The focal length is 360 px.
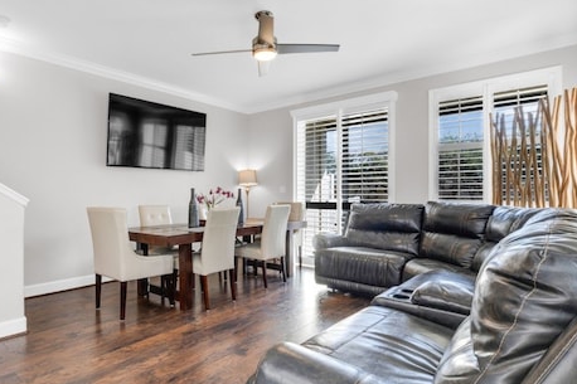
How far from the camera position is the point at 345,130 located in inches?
211

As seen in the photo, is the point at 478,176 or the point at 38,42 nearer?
the point at 38,42

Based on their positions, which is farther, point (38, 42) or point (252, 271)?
point (252, 271)

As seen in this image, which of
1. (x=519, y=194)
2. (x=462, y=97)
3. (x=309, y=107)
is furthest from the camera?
(x=309, y=107)

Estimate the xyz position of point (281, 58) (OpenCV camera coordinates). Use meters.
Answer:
(-0.10, -1.52, 4.09)

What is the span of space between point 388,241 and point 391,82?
226 centimetres

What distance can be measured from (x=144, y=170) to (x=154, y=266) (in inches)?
80.0

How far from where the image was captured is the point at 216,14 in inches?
120

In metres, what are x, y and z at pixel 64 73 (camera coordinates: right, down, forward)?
(-2.56, -1.36, 3.81)

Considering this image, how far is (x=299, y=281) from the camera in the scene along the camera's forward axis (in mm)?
4410

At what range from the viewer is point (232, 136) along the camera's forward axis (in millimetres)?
6075

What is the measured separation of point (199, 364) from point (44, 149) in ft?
9.87

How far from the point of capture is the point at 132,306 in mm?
3201

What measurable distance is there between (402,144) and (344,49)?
1.53 meters

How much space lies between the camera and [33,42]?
132 inches

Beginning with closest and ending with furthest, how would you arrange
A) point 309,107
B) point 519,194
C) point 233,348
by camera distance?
point 233,348 < point 519,194 < point 309,107

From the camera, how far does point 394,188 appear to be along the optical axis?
4859mm

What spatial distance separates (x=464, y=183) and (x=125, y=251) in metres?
3.81

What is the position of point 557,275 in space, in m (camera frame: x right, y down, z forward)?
(0.56, 0.18, 0.81)

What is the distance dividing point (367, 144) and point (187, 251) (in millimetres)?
3061

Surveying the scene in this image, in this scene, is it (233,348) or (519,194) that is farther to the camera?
(519,194)

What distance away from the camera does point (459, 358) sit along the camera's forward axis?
0.98m

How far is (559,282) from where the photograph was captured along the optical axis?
31.8 inches
